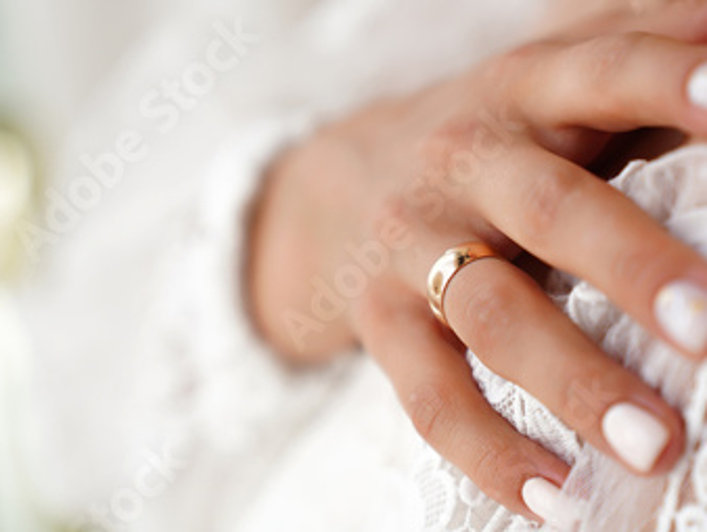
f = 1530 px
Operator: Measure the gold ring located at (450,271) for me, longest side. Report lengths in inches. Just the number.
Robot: 0.7
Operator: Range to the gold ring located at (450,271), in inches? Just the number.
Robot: 14.5
